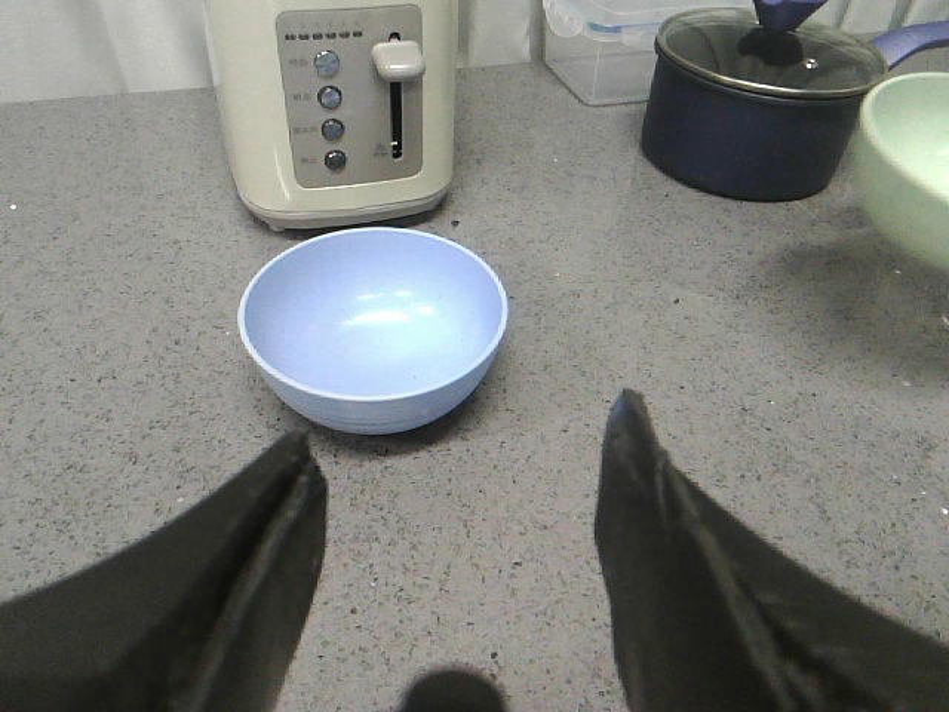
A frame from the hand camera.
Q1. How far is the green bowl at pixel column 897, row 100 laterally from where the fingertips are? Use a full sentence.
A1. To line the gripper up with the green bowl at pixel column 897, row 100, it needs to move 229 mm to the right.

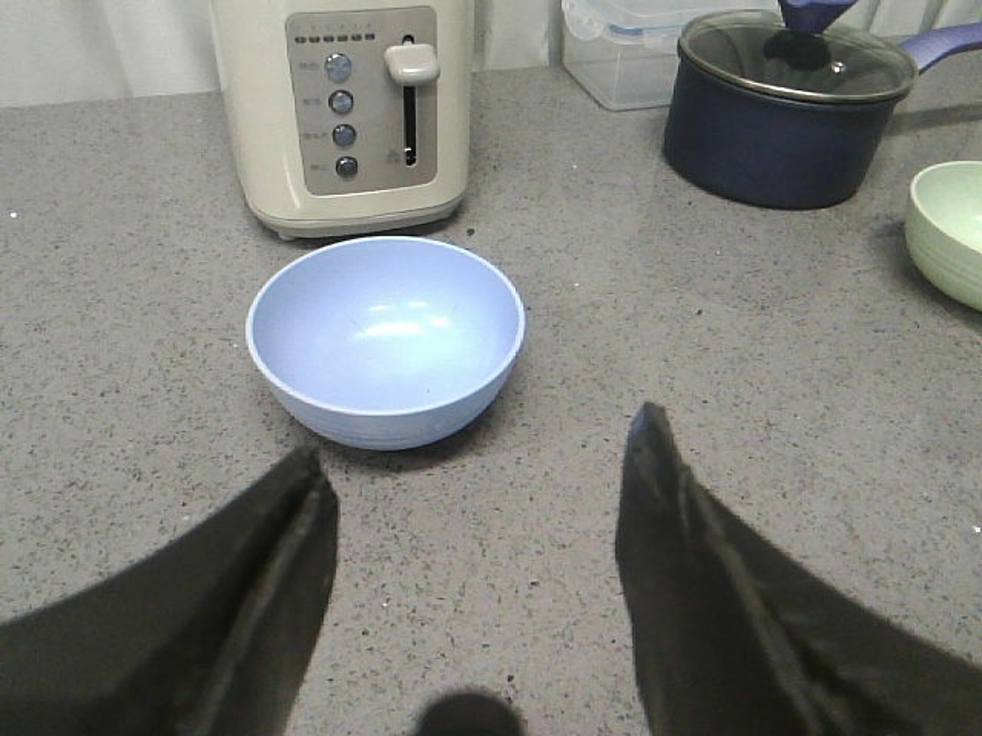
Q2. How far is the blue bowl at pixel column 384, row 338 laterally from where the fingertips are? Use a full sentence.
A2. To line the gripper up with the blue bowl, it needs to move 55 mm to the left.

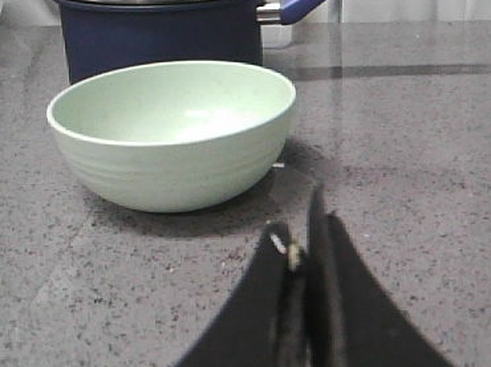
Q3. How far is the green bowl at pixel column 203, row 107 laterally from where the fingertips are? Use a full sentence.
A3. To line the gripper up with the green bowl, it needs to move 59 mm to the left.

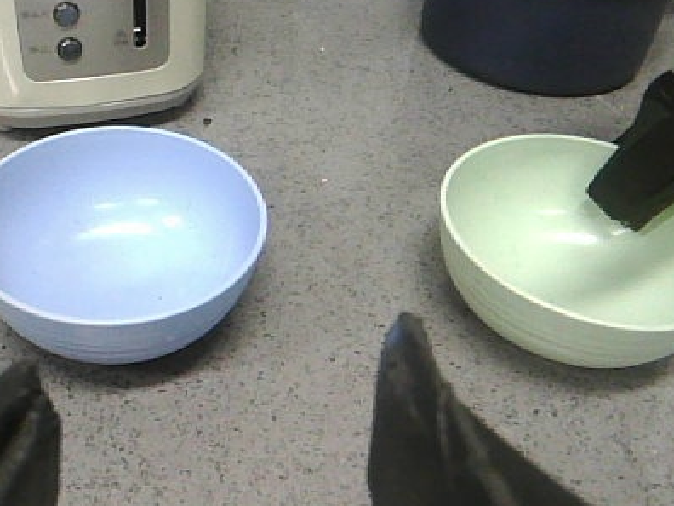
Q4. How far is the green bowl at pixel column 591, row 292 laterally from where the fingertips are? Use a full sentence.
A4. To line the gripper up with the green bowl at pixel column 591, row 292, it needs to move 183 mm to the right.

